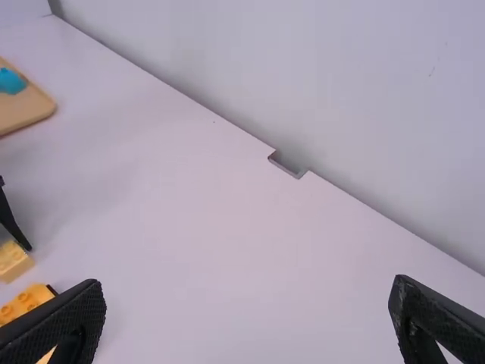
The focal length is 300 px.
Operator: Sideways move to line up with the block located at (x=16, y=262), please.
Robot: left 9.7 inches
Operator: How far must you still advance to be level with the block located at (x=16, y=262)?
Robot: around 7.0 inches
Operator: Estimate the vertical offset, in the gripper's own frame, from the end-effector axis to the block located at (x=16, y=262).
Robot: down 5.5 inches
